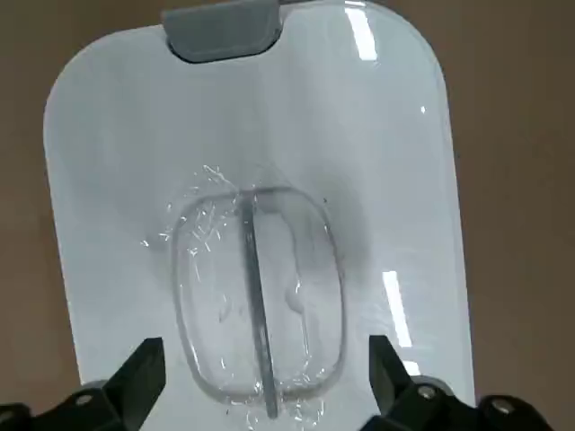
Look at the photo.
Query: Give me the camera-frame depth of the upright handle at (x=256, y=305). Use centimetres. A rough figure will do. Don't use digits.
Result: Twenty centimetres
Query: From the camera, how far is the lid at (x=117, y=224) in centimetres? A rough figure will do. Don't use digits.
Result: Twenty centimetres
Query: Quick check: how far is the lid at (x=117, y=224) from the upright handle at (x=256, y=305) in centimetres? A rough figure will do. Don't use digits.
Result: Nine centimetres
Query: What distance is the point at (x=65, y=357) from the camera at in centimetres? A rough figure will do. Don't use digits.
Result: Twenty centimetres
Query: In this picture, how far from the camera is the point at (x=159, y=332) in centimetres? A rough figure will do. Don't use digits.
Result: Twenty centimetres
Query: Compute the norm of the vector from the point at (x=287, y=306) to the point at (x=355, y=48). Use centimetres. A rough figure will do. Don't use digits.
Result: Fourteen centimetres
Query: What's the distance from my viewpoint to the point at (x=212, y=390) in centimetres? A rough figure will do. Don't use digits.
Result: Twenty centimetres
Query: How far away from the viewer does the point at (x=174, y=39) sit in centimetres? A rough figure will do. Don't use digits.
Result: Eighteen centimetres
